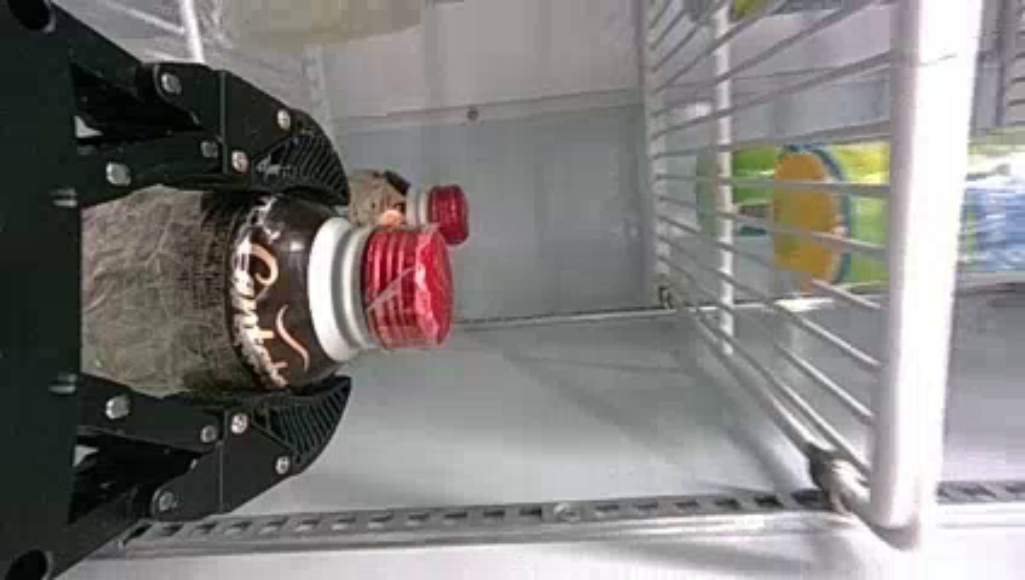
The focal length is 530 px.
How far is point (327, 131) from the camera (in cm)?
45.8
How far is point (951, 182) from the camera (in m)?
0.122
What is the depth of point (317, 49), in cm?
44.4
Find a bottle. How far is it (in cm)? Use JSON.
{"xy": [242, 291], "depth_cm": 14.1}
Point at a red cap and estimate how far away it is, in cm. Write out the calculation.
Location: (407, 271)
Endpoints: (407, 230), (407, 346)
Apparent size = 346 - 230 = 116 px
Real size ≈ 3.6 cm
Distance = focal length · real size / apparent size = 530 · 3.6 / 116 = 16.4 cm
